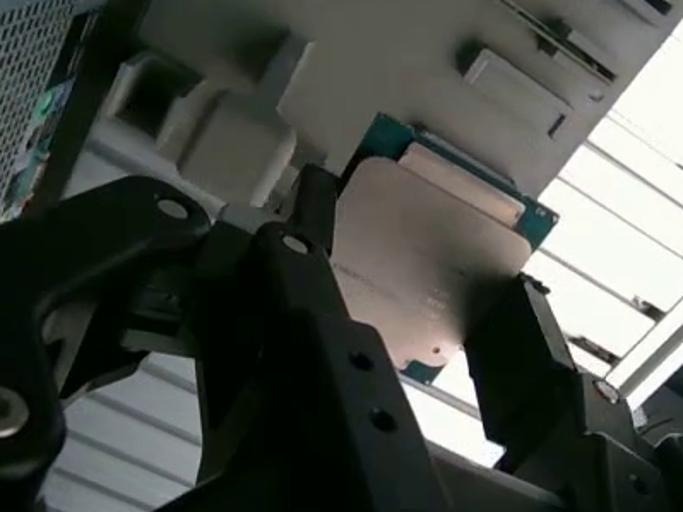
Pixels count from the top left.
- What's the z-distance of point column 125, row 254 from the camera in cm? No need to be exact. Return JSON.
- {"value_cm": 9}
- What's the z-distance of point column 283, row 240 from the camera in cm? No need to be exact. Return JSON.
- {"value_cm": 11}
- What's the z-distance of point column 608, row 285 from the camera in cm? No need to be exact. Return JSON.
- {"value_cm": 39}
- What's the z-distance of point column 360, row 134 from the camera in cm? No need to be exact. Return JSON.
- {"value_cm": 35}
